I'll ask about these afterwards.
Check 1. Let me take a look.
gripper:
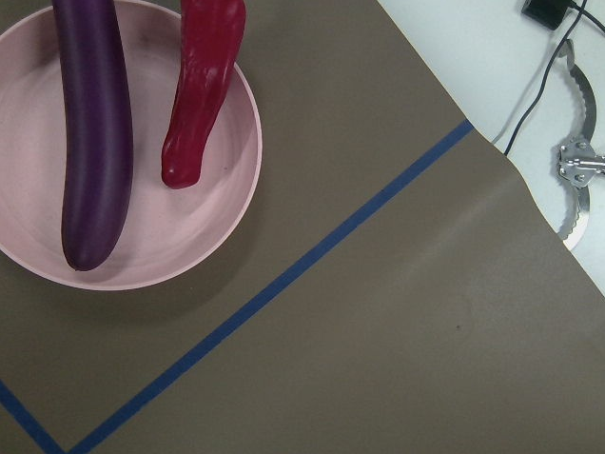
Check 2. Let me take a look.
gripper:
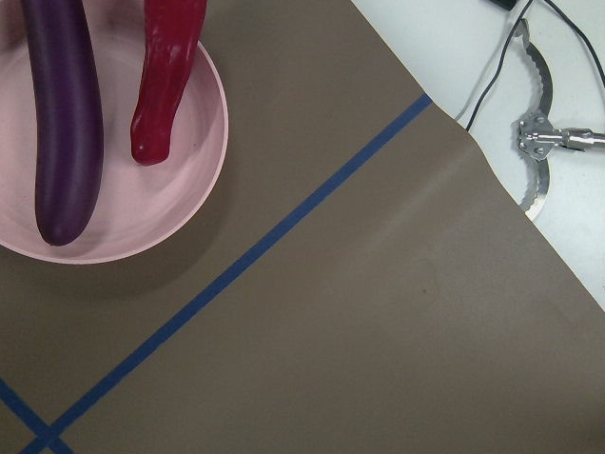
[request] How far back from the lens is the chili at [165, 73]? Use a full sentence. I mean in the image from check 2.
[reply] The chili at [165, 73] sits 30.1 cm from the camera.
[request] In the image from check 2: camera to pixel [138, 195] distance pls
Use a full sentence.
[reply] The estimated depth of pixel [138, 195] from the camera is 33.7 cm.
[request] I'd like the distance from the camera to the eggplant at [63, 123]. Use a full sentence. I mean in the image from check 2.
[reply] The depth of the eggplant at [63, 123] is 28.8 cm.
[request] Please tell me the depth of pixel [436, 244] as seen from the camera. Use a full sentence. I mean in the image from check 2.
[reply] Seen from the camera, pixel [436, 244] lies at a depth of 37.9 cm.
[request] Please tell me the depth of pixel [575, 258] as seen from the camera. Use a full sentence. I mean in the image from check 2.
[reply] In camera coordinates, pixel [575, 258] has a depth of 50.9 cm.
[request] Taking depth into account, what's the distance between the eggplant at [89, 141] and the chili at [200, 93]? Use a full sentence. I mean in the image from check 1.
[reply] The direct distance between the eggplant at [89, 141] and the chili at [200, 93] works out to 7.5 cm.
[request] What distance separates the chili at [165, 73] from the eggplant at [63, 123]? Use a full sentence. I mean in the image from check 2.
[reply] A straight line from the chili at [165, 73] to the eggplant at [63, 123] would be 7.4 cm long.
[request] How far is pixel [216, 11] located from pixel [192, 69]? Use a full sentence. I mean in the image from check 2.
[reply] The direct distance between pixel [216, 11] and pixel [192, 69] works out to 6.2 cm.
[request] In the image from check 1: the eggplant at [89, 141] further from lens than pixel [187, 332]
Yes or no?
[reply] No.
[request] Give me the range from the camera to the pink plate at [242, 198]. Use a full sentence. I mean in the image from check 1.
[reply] Seen from the camera, the pink plate at [242, 198] lies at a depth of 31.5 cm.
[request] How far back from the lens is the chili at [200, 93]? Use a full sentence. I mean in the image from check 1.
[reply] The picture puts the chili at [200, 93] at a depth of 28.9 cm.
